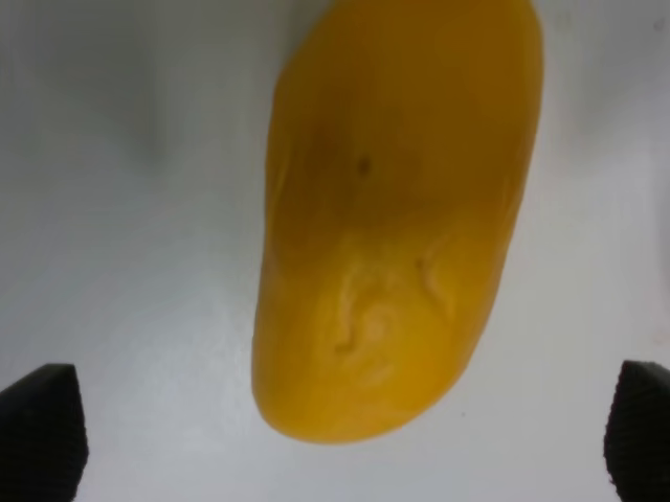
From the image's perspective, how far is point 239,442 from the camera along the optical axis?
0.186m

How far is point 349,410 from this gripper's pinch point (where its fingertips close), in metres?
0.014

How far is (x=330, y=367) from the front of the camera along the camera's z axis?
12.7 cm

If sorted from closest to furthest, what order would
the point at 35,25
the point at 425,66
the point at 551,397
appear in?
1. the point at 425,66
2. the point at 35,25
3. the point at 551,397

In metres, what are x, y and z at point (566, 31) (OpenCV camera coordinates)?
(0.055, -0.053, 0.150)

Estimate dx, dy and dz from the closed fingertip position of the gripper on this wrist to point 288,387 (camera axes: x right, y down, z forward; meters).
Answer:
(-0.014, -0.003, 0.014)

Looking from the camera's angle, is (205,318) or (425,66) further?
(205,318)

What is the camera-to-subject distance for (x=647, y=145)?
16.2cm

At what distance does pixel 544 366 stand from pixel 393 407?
69 millimetres

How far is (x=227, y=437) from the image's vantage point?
0.185 meters

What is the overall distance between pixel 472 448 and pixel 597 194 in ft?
0.274

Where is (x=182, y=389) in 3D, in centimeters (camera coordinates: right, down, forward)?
(-4.3, 3.8, 18.0)

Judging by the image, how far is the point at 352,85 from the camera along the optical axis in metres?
0.112

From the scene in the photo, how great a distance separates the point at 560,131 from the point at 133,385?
133 mm

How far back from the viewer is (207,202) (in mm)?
166

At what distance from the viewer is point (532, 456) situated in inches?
7.68

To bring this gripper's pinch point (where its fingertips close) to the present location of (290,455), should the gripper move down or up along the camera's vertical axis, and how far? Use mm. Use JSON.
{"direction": "down", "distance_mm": 29}

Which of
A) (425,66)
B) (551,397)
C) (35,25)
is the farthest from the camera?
(551,397)

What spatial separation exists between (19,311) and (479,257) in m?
0.122

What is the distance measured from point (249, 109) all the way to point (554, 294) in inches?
3.79

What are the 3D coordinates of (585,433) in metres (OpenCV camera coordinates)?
(0.077, 0.054, 0.193)

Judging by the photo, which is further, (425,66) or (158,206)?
(158,206)

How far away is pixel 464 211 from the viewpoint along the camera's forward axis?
4.67 inches

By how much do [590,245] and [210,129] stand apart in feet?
0.344

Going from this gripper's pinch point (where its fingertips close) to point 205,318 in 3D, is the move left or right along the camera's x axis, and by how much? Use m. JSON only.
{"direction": "left", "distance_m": 0.040}

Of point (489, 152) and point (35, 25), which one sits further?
point (35, 25)

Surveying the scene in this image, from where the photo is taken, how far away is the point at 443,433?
0.190 m
